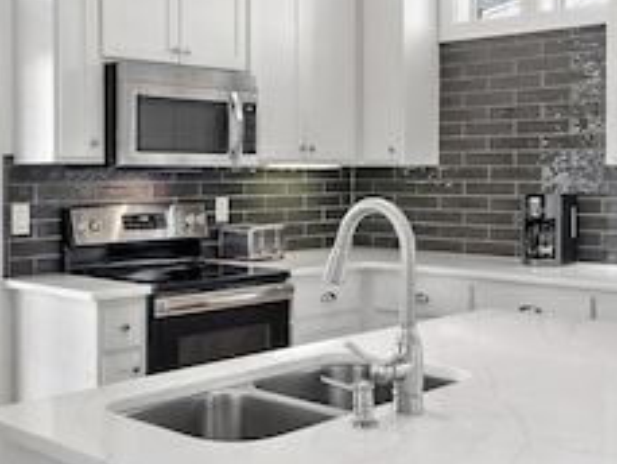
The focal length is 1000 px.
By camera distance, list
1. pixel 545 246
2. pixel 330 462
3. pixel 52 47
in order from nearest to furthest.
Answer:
pixel 330 462 → pixel 52 47 → pixel 545 246

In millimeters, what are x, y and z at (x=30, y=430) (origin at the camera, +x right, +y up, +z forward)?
(-493, -349, 1796)

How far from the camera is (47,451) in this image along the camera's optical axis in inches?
68.8

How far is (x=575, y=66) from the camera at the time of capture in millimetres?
4677

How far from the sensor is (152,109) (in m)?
4.14

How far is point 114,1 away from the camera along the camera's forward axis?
4012 millimetres

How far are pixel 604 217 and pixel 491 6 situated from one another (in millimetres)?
1269

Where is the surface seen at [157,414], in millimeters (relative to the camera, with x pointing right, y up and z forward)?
(-309, -369, 2070)

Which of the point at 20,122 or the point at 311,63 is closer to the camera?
the point at 20,122

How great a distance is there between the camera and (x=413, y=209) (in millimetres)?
5435

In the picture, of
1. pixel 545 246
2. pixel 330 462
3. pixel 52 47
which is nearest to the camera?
pixel 330 462

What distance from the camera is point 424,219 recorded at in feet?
17.7

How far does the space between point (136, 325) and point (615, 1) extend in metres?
2.37

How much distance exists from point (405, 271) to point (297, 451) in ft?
1.49

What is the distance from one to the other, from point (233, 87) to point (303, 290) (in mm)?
958

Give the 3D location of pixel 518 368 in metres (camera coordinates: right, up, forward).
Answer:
(0.48, -0.31, 2.31)

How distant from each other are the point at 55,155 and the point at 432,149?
212cm

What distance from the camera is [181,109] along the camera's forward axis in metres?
4.26

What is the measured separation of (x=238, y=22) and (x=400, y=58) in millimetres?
925

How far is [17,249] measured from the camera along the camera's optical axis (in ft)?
13.5

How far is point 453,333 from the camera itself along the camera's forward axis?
108 inches

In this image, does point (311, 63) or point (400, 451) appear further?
point (311, 63)
